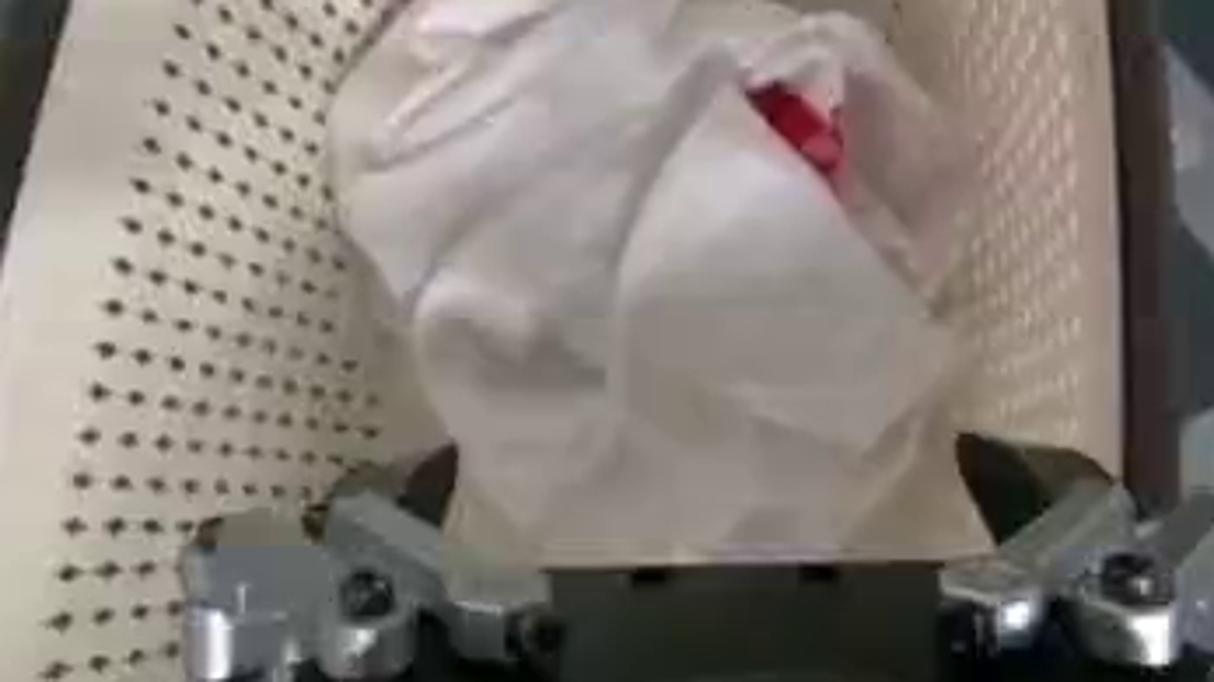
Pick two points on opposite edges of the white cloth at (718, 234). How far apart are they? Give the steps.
True size ≈ 22.1 cm
Edge pixels: (348, 234), (946, 234)
Size in pixels = 946 − 348 = 598 px
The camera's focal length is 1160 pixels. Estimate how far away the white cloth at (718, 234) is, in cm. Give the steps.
Depth = focal length × true size / size in pixels = 1160 × 22.1 / 598 = 42.9 cm
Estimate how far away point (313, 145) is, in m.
0.440
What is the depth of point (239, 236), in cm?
40.1
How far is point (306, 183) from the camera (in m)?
0.437
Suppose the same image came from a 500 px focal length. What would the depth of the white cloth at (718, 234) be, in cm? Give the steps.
Depth = focal length × true size / size in pixels = 500 × 22.1 / 598 = 18.5 cm
